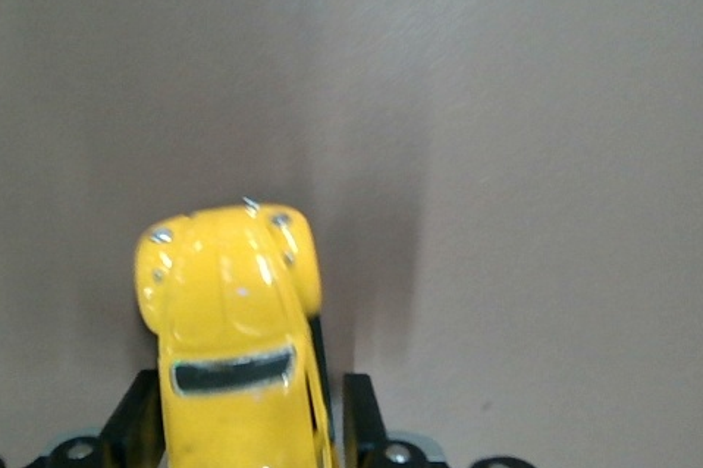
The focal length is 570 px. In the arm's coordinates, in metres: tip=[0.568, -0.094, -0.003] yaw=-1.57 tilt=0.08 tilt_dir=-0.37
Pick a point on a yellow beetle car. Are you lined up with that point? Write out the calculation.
Yellow beetle car: pixel (234, 355)
Where the gripper would land: (258, 402)
Error right in the picture ≈ -0.004 m
Error up in the picture ≈ 0.024 m
Picture right, in the arm's axes = (cos(yaw), sin(yaw)) = (cos(-1.57), sin(-1.57)) = (0.001, -1.000)
Picture up, in the arm's axes = (-sin(yaw), cos(yaw)) = (1.000, 0.001)
Move = error right · picture right + error up · picture up = -0.004 · (0.001, -1.000) + 0.024 · (1.000, 0.001) = (0.024, 0.004) m
Target = tip + move = (0.568, -0.094) + (0.024, 0.004) = (0.592, -0.090) m
Length of the move = √(0.024² + 0.004²) = 0.024 m
Lined up (within 0.02 m)? 0.024 ≥ 0.02, so no
